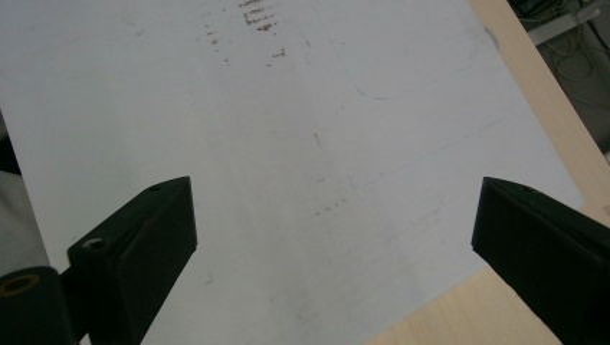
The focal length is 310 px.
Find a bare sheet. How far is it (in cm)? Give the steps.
Pixel: (302, 144)
Edge pixels: (23, 172), (567, 172)
Size in the image = 567 − 23 = 544 px
Real size ≈ 53.7 cm
Distance = focal length × real size ÷ size in the image = 310 × 53.7 ÷ 544 = 30.6 cm
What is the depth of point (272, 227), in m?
0.274
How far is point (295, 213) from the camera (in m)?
0.281
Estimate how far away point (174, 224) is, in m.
0.083
